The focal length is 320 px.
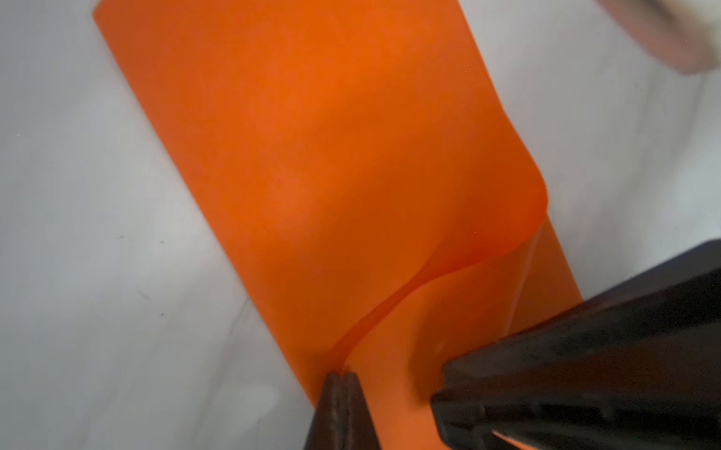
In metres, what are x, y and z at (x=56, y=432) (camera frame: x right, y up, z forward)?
(-0.079, -0.051, 0.079)

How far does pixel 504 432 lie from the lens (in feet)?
0.275

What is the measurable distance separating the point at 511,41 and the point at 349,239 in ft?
0.270

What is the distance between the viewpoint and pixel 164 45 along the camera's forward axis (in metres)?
0.079

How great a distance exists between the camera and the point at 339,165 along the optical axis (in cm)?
9.4

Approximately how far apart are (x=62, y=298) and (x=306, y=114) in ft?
0.257

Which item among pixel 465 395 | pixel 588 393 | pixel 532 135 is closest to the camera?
pixel 588 393

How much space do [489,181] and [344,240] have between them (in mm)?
53

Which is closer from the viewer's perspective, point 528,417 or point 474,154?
point 528,417

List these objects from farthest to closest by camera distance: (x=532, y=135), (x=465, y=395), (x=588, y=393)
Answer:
(x=532, y=135)
(x=465, y=395)
(x=588, y=393)

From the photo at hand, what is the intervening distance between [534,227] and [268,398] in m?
0.101

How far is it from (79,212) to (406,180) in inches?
3.56

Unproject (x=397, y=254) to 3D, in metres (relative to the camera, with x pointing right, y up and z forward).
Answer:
(0.011, -0.008, 0.101)

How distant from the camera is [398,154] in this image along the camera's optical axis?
0.325 feet

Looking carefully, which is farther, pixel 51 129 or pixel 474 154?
pixel 474 154

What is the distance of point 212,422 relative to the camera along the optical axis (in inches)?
3.54

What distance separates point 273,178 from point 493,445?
8.9 centimetres

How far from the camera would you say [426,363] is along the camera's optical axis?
10.5cm

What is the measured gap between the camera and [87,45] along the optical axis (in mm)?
75

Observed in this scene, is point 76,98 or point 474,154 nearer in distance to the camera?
point 76,98

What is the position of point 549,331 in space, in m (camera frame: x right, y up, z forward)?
(0.050, -0.026, 0.089)

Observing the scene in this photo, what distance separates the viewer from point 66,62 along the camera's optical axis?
0.074 meters

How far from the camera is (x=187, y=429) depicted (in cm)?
8.8
